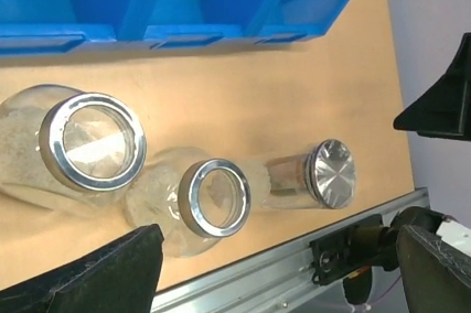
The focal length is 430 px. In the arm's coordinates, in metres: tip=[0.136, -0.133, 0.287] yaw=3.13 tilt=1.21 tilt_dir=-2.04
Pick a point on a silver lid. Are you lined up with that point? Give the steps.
Silver lid: at (331, 163)
Spot straight below the gripper: (11, 235)
Error right in the image ≈ 0.223 m
Error up in the image ≈ 0.067 m
Image right, in the arm's axes = (cos(yaw), sin(yaw)) = (cos(3.13), sin(3.13)) = (-1.000, 0.012)
Image up, in the arm's axes = (-sin(yaw), cos(yaw)) = (-0.012, -1.000)
Move = error right × image right + error up × image up = 0.223 × (-1.000, 0.012) + 0.067 × (-0.012, -1.000) = (-0.224, -0.064) m
Target = tip + move = (0.136, -0.133) + (-0.224, -0.064) = (-0.088, -0.197) m
Distance to move = √((-0.224)² + (-0.064)²) = 0.233 m
Lined up (within 0.02 m)? 0.233 ≥ 0.02, so no
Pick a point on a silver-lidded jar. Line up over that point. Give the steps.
Silver-lidded jar: at (64, 149)
Spot straight below the gripper: (11, 235)
Error right in the image ≈ -0.002 m
Error up in the image ≈ 0.055 m
Image right, in the arm's axes = (cos(yaw), sin(yaw)) = (cos(3.13), sin(3.13)) = (-1.000, 0.012)
Image up, in the arm's axes = (-sin(yaw), cos(yaw)) = (-0.012, -1.000)
Move = error right × image right + error up × image up = -0.002 × (-1.000, 0.012) + 0.055 × (-0.012, -1.000) = (0.001, -0.055) m
Target = tip + move = (0.136, -0.133) + (0.001, -0.055) = (0.137, -0.188) m
Distance to move = √(0.001² + (-0.055)²) = 0.055 m
Lined up before the move (within 0.02 m)? 0.055 ≥ 0.02, so no
